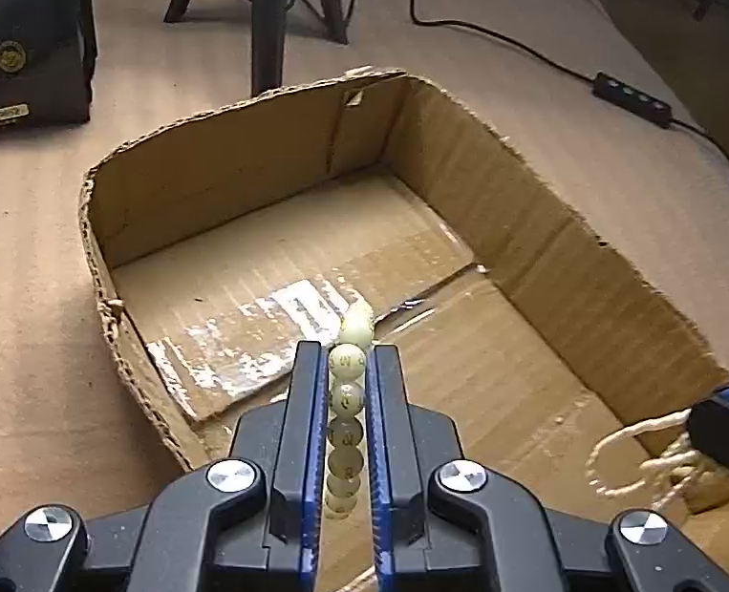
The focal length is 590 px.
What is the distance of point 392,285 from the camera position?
0.862ft

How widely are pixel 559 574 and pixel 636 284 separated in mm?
189

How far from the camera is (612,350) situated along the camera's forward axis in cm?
24.3

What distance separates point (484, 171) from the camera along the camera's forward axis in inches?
10.22

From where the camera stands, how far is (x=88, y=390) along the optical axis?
0.212 m

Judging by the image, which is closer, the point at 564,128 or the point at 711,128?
the point at 564,128

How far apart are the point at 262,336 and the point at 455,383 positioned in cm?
8.2

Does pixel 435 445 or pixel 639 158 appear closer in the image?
pixel 435 445

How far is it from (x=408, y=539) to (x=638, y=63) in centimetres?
53.1

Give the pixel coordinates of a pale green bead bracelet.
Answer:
(348,402)

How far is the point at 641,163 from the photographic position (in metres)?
0.374

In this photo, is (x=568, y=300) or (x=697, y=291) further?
(x=697, y=291)

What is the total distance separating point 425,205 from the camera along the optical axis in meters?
0.293

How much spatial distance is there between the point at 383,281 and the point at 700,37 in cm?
164.3

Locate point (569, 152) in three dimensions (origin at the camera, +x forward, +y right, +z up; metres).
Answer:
(0.362, 0.136, 0.091)

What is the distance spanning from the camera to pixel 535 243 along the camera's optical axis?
25.4 centimetres

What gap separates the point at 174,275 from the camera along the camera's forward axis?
0.790 ft

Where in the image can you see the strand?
(637, 454)

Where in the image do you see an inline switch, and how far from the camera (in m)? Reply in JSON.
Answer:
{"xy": [632, 96], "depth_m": 0.403}

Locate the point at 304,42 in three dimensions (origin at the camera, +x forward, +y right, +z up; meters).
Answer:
(0.368, -0.040, 0.169)
